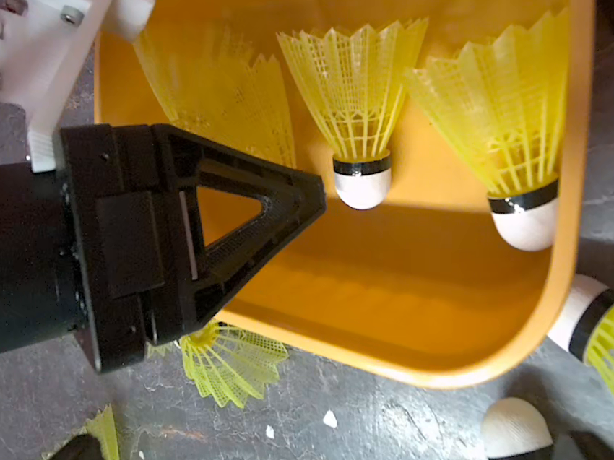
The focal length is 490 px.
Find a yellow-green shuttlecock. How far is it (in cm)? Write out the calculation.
Pixel: (344, 68)
Edge pixels: (353, 32), (370, 207)
Apparent size = √((370 - 353)² + (207 - 32)²) = 176 px
Physical size ≈ 7.3 cm
Distance = focal length · physical size / apparent size = 490 · 7.3 / 176 = 20.3 cm
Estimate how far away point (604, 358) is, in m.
0.166
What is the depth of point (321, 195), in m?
0.209
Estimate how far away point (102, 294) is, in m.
0.133
